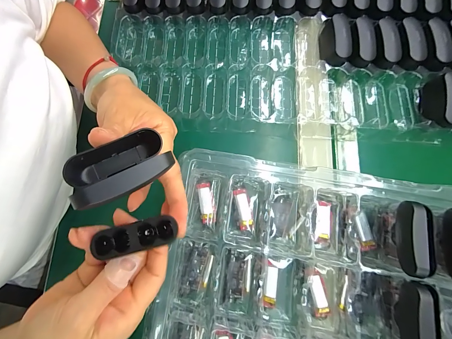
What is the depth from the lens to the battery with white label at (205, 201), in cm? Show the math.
Opposite edges: (202, 182), (209, 225)
Real span across the line of sight ≈ 5.0 cm
Span in pixels = √((209 - 202)² + (225 - 182)²) = 44 px
Focal length ≈ 250 px
Distance = focal length × real span / span in pixels = 250 × 5.0 / 44 = 28.4 cm
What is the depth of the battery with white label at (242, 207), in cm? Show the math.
Opposite edges: (239, 188), (248, 230)
Real span across the line of sight ≈ 4.9 cm
Span in pixels = √((248 - 239)² + (230 - 188)²) = 43 px
Distance = focal length × real span / span in pixels = 250 × 4.9 / 43 = 28.5 cm
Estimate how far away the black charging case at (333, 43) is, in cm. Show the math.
Opposite edges: (335, 14), (335, 66)
Real span across the line of sight ≈ 7.0 cm
Span in pixels = 66 - 14 = 52 px
Distance = focal length × real span / span in pixels = 250 × 7.0 / 52 = 33.7 cm
